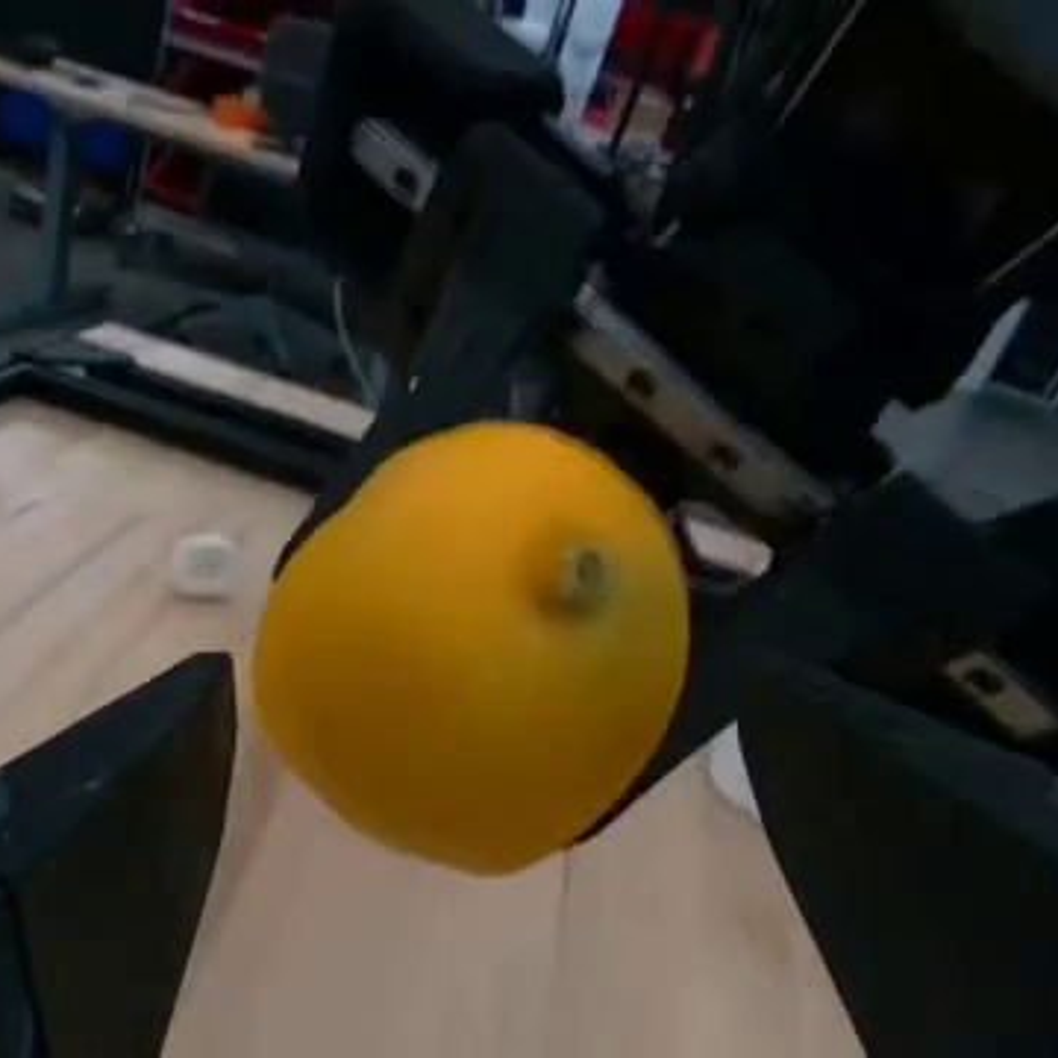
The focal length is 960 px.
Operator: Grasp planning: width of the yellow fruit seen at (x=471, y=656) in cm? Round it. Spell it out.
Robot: five centimetres
